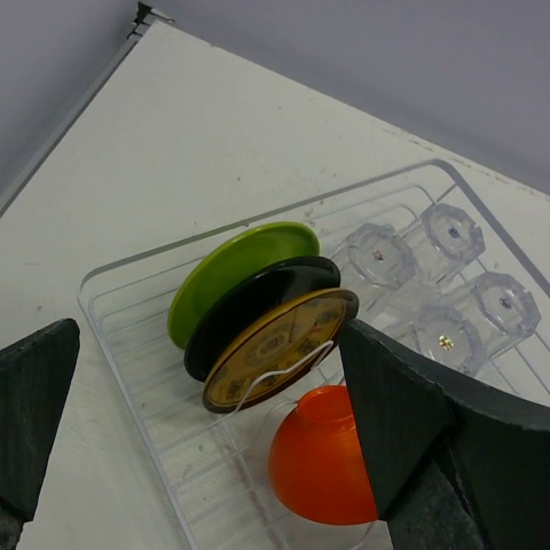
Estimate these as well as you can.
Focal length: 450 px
- How far do the fingertips need to slide left or right to match up with the bowl at <320, 460>? Round it. Reply in plain English.
- Compared with the fingertips, the bowl at <320, 460> sits off to the side by 7 cm to the right.
- Looking at this frame, how far are the fingertips from the plates at <240, 269>? Round it. Reply in plain English.
- The straight-line distance between the gripper tips and the plates at <240, 269> is 18 cm.
- If the end effector travels 5 cm straight along where it's pointed, does it stop short of the bowl at <320, 460>? True or false?
- false
